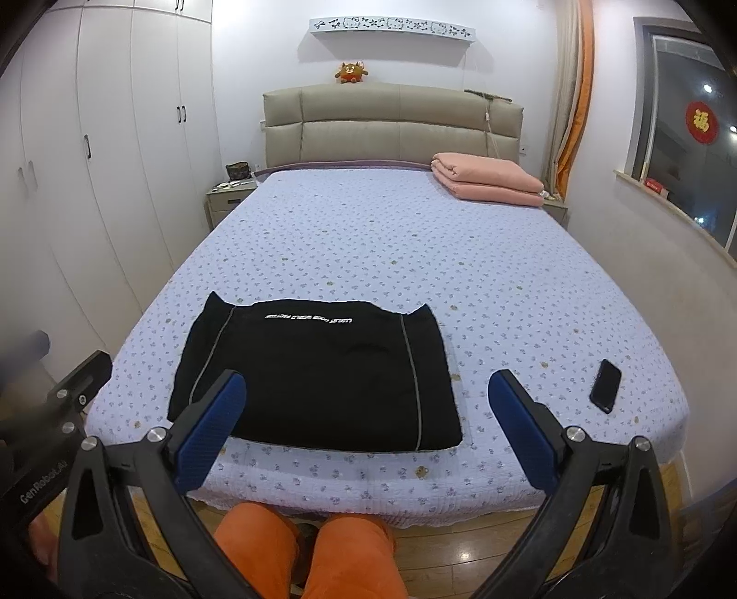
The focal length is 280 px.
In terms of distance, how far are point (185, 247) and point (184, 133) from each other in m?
0.856

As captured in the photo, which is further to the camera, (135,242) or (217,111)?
(217,111)

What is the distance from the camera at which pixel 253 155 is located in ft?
6.482

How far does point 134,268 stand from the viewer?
48.59 inches

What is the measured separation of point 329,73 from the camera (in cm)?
159.4

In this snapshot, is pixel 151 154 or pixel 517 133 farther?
pixel 517 133

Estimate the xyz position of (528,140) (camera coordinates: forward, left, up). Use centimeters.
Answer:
(181.3, -135.5, 131.8)

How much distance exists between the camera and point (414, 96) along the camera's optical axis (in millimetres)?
1553

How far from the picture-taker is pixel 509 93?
1.584m

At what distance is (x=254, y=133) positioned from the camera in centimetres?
186.0

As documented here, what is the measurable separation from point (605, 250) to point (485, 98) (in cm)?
142.2

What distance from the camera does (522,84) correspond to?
1515mm

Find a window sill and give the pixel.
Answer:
[680, 209]

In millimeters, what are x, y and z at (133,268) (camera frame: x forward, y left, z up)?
(1234, 1360, 175)

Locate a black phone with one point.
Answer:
[605, 384]

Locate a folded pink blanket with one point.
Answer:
(488, 184)

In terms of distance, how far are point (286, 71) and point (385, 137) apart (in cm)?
96.5

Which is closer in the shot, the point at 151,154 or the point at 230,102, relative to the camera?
the point at 151,154

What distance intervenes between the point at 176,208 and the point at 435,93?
197.4 centimetres

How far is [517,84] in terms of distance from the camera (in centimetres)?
152.3
